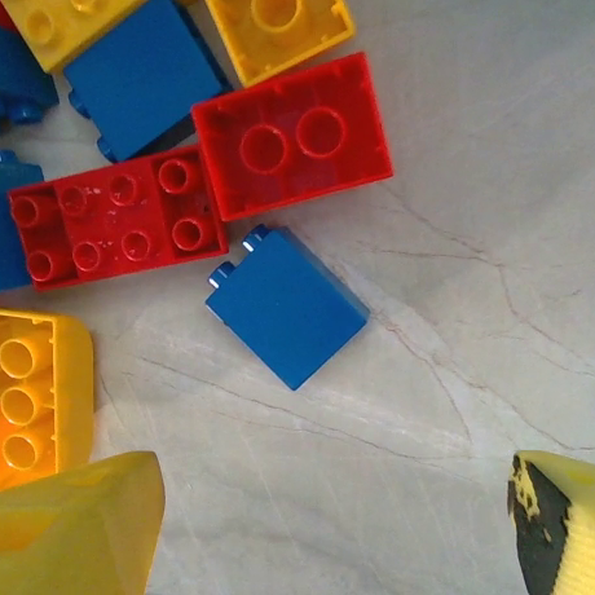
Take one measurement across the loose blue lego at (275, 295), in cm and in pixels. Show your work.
Actual size ≈ 3.9 cm
Edge pixels: (240, 260), (334, 354)
Size in pixels = √((334 - 240)² + (354 - 260)²) = 133 px
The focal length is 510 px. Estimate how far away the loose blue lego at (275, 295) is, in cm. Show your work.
Distance = focal length × actual size / size in pixels = 510 × 3.9 / 133 = 15.0 cm
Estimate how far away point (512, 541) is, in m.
0.166
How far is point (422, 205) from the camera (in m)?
0.152
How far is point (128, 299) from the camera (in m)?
0.172
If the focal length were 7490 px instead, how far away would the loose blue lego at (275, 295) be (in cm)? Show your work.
Distance = focal length × actual size / size in pixels = 7490 × 3.9 / 133 = 219.6 cm
